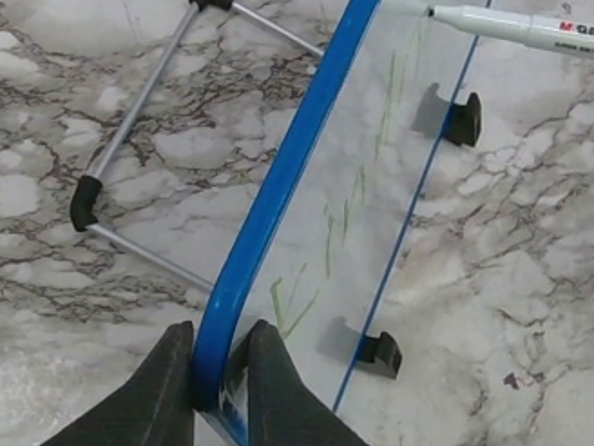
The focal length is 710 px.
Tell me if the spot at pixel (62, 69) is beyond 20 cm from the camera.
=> Yep.
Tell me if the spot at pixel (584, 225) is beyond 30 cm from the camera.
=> Yep.
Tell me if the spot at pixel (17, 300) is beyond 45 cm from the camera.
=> Nope.
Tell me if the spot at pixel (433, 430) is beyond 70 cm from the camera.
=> Nope.
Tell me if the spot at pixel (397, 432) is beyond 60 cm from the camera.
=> Nope.
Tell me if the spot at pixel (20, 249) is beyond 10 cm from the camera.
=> Yep.
